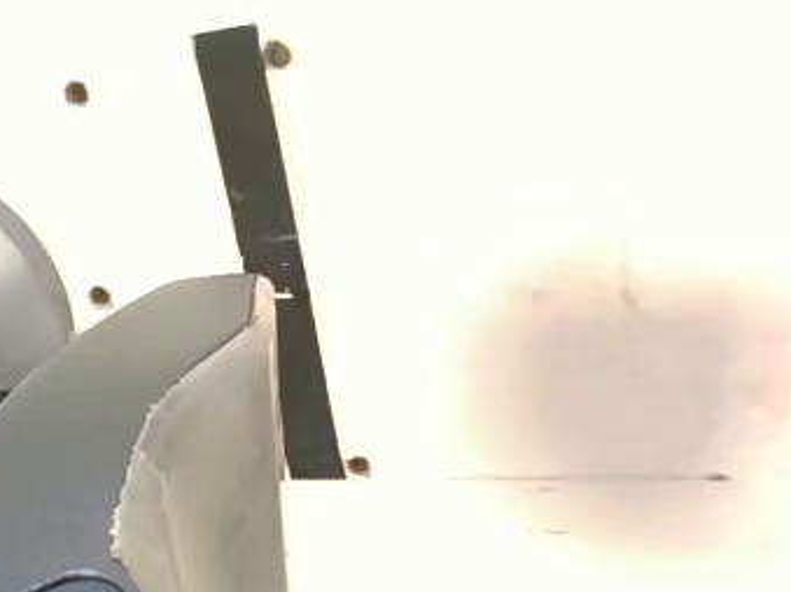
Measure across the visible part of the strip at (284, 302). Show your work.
True size: about 14.9 cm
Opposite edges: (226, 30), (323, 478)
Size in the image = sqrt((323 - 226)^2 + (478 - 30)^2) = 458 px
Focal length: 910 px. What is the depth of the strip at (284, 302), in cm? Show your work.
Distance = focal length * true size / size in the image = 910 * 14.9 / 458 = 29.6 cm
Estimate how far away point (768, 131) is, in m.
0.231
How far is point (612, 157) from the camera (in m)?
0.244
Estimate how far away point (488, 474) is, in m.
0.297
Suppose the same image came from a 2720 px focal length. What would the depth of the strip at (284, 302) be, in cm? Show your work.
Distance = focal length * true size / size in the image = 2720 * 14.9 / 458 = 88.5 cm
